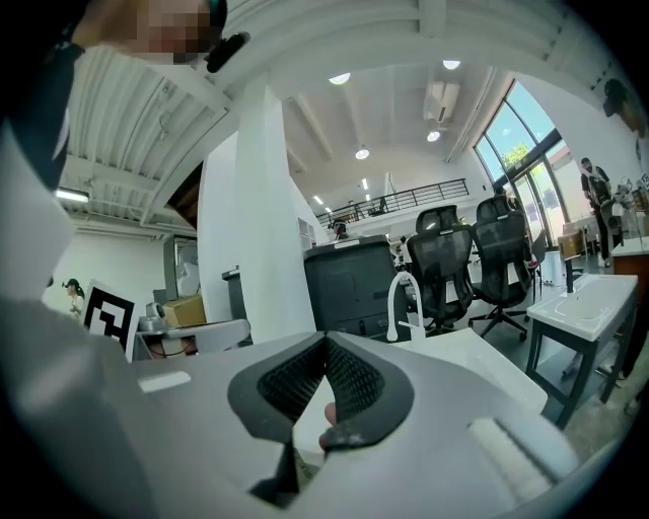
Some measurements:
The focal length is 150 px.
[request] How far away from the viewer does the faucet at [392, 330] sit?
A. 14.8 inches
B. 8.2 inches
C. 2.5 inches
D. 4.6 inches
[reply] A
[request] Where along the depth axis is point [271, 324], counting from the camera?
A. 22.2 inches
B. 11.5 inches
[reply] A
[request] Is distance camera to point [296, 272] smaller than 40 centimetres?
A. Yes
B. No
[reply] B
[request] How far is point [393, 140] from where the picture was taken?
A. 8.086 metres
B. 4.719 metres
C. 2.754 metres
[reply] B
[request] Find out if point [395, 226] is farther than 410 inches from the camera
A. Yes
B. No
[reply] B
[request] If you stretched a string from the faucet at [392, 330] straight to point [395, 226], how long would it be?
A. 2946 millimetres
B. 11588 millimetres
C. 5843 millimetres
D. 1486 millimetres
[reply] C
